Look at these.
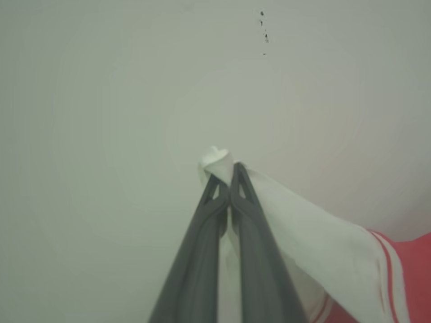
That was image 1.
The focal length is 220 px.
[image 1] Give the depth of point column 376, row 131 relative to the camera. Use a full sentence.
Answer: The distance between the lens and point column 376, row 131 is 0.265m.
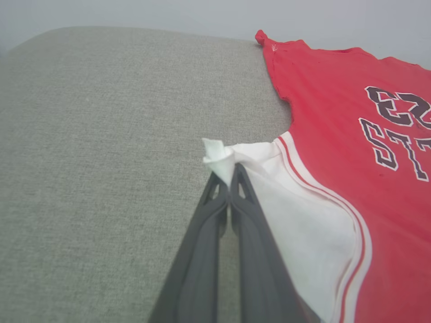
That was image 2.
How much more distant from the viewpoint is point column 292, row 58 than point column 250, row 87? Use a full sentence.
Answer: Relative to the camera, point column 292, row 58 is deeper than point column 250, row 87 by 0.059m.
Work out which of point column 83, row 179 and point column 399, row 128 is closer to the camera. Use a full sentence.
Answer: Depth-wise, of point column 83, row 179 and point column 399, row 128, the nearer is point column 83, row 179.
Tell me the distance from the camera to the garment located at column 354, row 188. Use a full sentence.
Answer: Measured from the camera, the garment located at column 354, row 188 is 0.180m away.
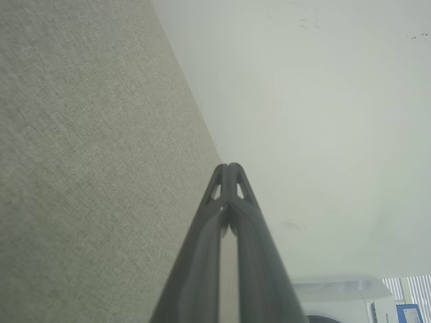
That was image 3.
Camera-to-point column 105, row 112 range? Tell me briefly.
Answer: Point column 105, row 112 sits 0.165m from the camera.
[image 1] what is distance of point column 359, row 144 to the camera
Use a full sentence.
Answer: Relative to the camera, point column 359, row 144 sits at a depth of 0.267m.
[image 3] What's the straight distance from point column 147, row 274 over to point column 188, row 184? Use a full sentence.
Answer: Taking depth into account, point column 147, row 274 and point column 188, row 184 are 0.095m apart.
